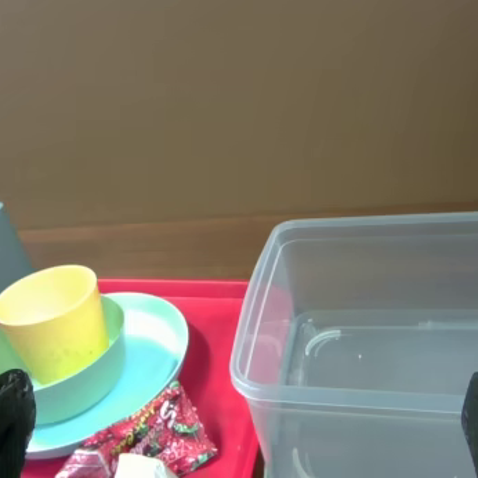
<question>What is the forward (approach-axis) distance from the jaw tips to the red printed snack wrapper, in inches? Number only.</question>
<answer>5.3</answer>
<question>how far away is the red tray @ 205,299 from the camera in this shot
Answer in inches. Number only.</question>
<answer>18.0</answer>
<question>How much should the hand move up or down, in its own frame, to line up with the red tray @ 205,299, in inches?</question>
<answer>down 7.3</answer>
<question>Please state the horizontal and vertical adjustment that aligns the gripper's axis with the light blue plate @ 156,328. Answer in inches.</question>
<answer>left 3.3 and down 7.0</answer>
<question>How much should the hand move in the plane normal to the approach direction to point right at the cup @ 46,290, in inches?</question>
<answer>left 6.2 and down 4.6</answer>
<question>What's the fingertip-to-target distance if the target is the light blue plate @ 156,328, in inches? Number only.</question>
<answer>12.8</answer>
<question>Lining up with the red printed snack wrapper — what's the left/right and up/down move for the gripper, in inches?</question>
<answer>left 2.2 and down 6.7</answer>
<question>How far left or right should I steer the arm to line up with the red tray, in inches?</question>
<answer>left 1.8</answer>
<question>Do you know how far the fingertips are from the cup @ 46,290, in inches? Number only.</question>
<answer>11.7</answer>
